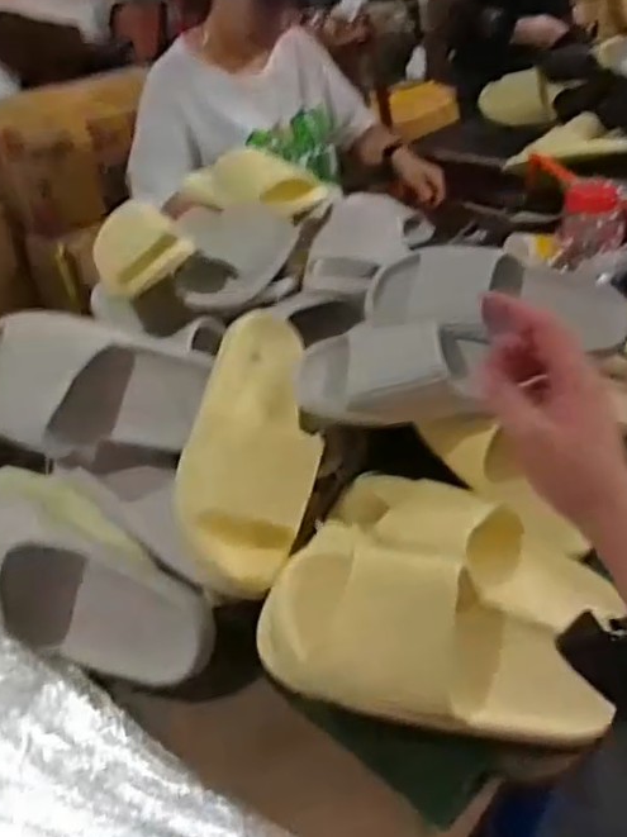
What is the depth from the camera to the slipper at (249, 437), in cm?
64.8
